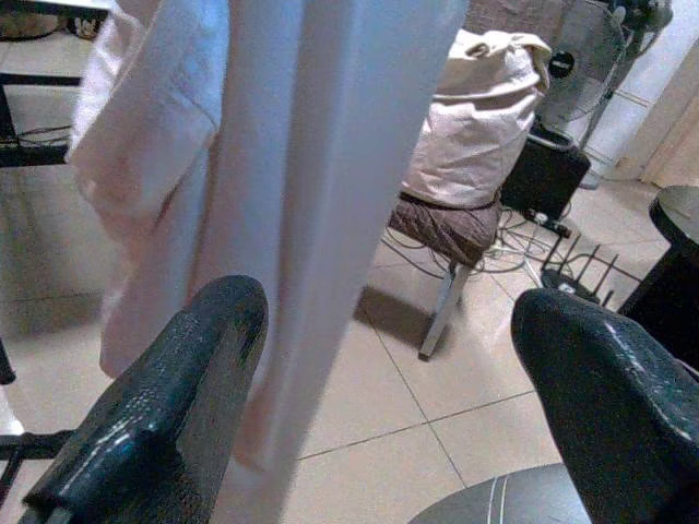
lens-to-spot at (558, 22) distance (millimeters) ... 1134
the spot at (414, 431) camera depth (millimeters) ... 985
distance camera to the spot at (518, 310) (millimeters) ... 101
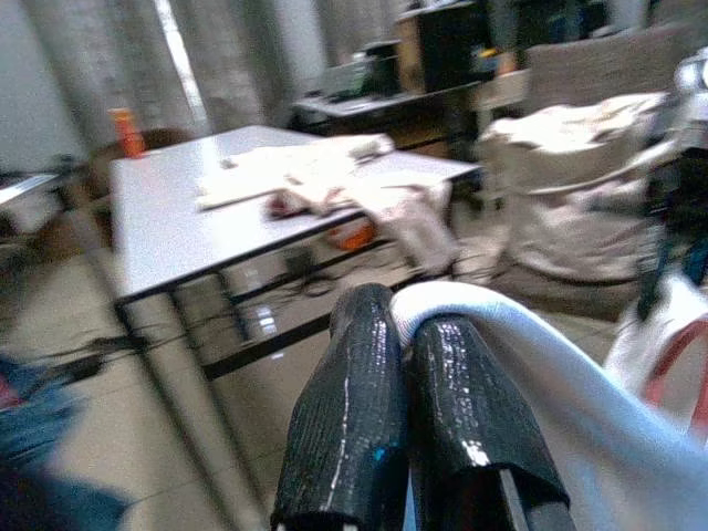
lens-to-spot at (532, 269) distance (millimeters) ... 1089
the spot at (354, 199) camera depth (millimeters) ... 849
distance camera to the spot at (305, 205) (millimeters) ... 854
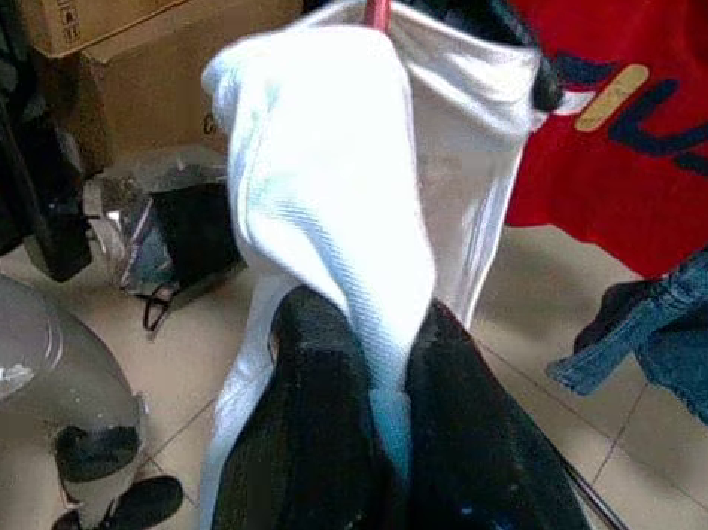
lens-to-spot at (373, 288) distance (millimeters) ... 75
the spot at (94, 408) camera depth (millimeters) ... 516
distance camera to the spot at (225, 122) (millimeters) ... 122
